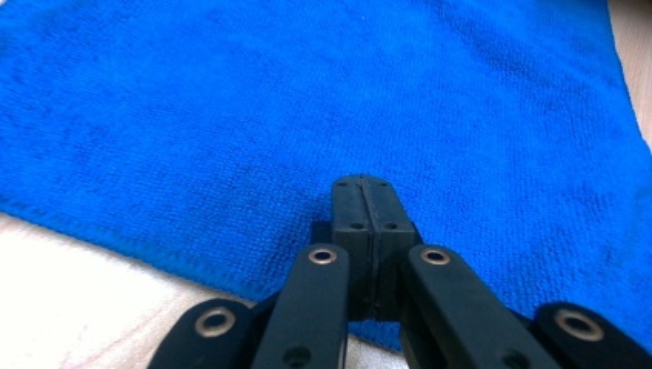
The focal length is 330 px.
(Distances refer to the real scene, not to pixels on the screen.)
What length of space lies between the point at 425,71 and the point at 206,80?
0.11 meters

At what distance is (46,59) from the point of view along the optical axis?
12.1cm

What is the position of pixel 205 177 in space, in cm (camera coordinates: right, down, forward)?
(-4.2, -0.3, 11.5)

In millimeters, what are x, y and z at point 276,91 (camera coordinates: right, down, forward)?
(-22, -41, 145)

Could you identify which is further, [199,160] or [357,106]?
[357,106]

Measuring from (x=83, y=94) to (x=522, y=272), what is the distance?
185 millimetres

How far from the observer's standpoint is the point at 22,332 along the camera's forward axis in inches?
4.34

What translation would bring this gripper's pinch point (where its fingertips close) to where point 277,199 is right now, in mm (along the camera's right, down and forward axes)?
(-27, -2, 8)

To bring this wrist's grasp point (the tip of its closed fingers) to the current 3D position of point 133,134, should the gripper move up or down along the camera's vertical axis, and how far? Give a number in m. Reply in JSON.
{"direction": "up", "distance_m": 0.025}

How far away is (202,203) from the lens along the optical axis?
0.11 meters

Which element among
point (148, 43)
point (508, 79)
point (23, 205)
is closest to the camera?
point (23, 205)

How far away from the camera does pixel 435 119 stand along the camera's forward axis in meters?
0.17

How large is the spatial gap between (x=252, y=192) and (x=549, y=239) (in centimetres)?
13.4

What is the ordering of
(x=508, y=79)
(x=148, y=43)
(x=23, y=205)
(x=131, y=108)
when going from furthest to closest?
(x=508, y=79) → (x=148, y=43) → (x=131, y=108) → (x=23, y=205)

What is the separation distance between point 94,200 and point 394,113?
0.415ft

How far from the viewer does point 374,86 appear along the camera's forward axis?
0.541 ft

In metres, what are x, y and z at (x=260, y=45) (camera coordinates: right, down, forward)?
(-0.032, -0.067, 0.160)

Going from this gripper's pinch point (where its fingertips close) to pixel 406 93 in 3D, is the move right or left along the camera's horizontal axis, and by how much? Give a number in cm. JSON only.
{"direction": "right", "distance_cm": 3.1}

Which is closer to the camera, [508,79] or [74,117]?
[74,117]

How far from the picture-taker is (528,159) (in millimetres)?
163

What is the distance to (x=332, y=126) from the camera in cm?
14.5

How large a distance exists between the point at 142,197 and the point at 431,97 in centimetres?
13.8

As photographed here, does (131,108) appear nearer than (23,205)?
No

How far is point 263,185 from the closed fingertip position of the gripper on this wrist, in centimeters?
3.4

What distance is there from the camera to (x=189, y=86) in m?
0.13

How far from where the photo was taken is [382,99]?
16.3 cm

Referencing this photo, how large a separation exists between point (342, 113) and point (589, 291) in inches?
5.06
